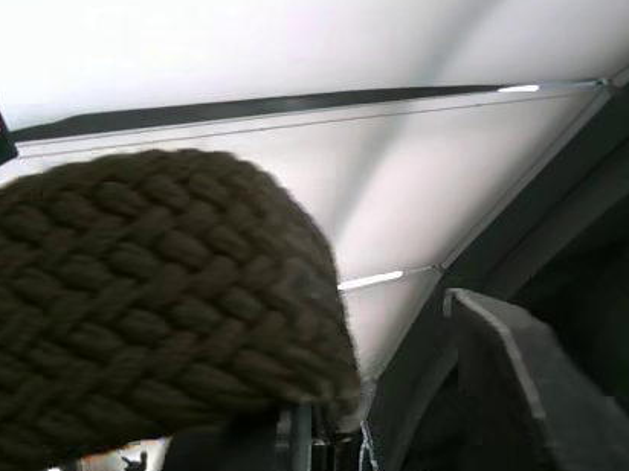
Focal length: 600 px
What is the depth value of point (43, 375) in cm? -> 6.8cm
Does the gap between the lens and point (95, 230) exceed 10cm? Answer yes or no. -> No
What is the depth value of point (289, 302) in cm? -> 7.0cm
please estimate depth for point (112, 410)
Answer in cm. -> 6.6cm
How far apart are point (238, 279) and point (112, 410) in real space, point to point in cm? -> 2.0cm
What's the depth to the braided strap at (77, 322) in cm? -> 6.8cm
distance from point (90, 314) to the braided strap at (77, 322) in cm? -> 0.2cm
